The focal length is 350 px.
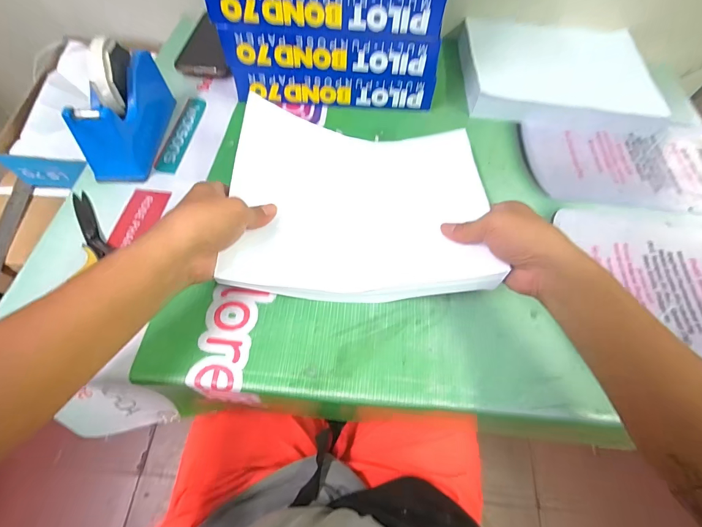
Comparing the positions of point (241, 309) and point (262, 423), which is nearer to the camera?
point (241, 309)

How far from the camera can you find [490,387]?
0.33 meters

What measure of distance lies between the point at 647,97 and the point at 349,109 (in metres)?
0.42

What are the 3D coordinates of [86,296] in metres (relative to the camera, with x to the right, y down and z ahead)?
(-0.179, 0.022, 0.239)

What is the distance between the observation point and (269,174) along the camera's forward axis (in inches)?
14.70

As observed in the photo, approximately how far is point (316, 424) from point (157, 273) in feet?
1.18

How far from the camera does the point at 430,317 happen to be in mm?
360

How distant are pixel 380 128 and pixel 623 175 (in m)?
0.34

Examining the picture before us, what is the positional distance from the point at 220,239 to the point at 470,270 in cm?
22.8

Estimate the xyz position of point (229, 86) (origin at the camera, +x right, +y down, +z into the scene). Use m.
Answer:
(-0.179, -0.260, 0.520)

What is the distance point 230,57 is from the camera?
454mm

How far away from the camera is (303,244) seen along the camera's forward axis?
1.181 ft

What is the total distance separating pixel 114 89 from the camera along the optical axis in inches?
15.47

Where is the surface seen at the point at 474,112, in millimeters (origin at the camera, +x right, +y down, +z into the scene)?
(180, -220, 515)

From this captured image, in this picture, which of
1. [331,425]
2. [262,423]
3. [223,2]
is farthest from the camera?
[331,425]

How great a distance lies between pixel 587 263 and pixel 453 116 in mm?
328

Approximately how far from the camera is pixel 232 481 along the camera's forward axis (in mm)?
416

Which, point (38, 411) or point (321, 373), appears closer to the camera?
point (38, 411)

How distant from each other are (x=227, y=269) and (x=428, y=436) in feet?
1.26

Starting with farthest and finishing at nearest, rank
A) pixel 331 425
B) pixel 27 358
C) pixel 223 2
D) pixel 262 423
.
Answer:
1. pixel 331 425
2. pixel 262 423
3. pixel 223 2
4. pixel 27 358

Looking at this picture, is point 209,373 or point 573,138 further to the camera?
point 573,138

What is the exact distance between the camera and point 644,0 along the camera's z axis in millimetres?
590

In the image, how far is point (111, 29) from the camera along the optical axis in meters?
0.62
